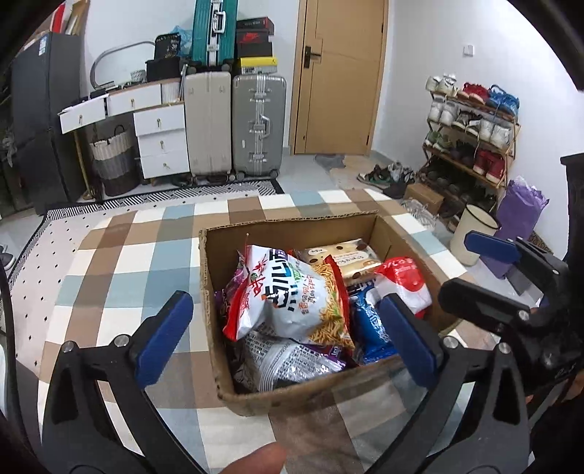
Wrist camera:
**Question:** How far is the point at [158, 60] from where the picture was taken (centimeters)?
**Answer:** The point at [158, 60] sits about 102.1 centimeters away.

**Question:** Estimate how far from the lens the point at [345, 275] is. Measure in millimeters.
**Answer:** I'd estimate 210 millimeters.

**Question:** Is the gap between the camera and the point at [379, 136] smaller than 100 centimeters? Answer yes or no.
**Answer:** No

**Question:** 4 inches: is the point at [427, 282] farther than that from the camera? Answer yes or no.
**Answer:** Yes

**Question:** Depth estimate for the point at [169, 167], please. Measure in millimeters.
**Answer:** About 1492 millimeters from the camera.

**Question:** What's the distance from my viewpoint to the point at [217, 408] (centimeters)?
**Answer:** 16.4 centimeters from the camera.

